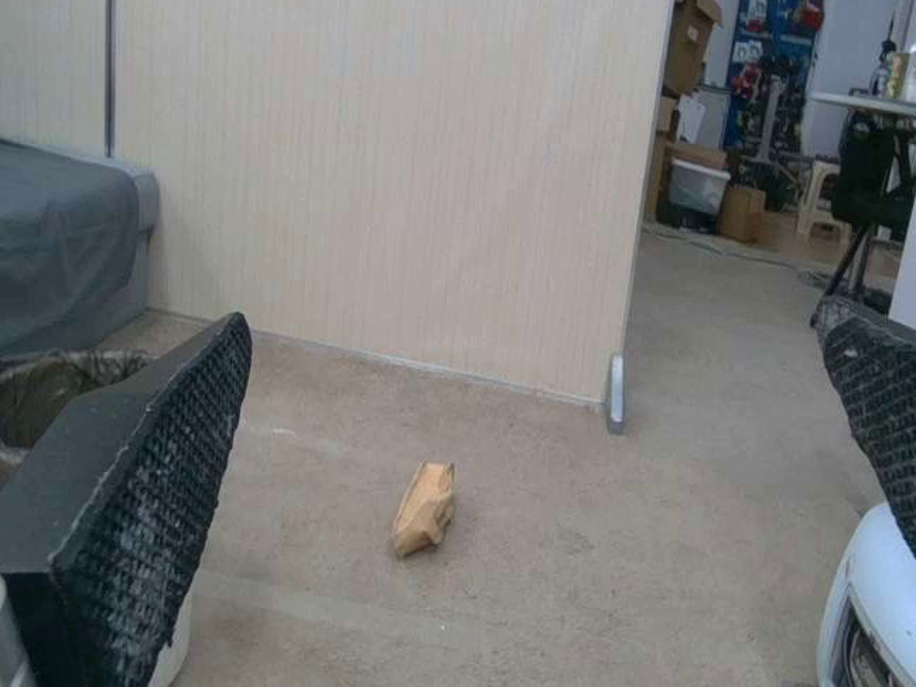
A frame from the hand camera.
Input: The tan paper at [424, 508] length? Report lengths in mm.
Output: 164
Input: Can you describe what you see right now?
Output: I see a crumpled piece of what looks like brown paper on the floor between my gripper fingers, with a partition panel behind it and a cluttered storage area at the upper right.
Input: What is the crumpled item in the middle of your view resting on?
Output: It is resting on the floor.
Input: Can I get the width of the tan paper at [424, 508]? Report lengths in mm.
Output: 91
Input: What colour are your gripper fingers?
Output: Black
